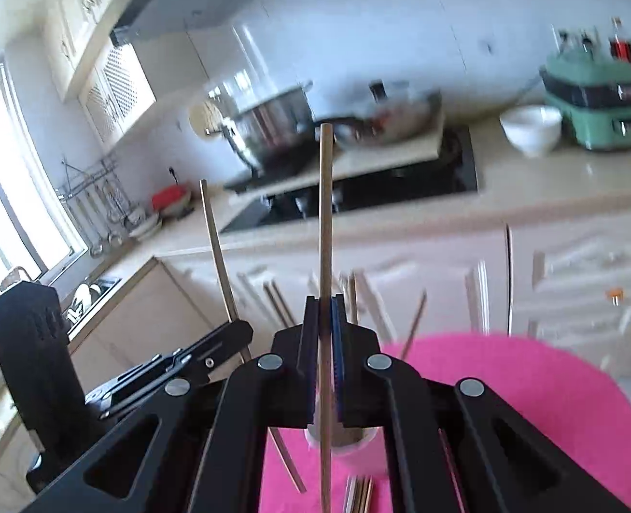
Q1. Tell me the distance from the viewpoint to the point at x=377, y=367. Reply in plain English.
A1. Roughly 8.3cm.

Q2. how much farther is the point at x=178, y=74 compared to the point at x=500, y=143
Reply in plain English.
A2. Around 37.8cm, I think.

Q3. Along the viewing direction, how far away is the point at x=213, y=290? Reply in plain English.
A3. It's 106.8cm away.

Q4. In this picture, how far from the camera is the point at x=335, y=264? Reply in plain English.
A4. 68.9cm or so.

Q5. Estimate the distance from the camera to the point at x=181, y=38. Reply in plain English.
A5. Around 96.2cm.

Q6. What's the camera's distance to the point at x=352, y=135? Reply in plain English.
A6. Around 64.7cm.

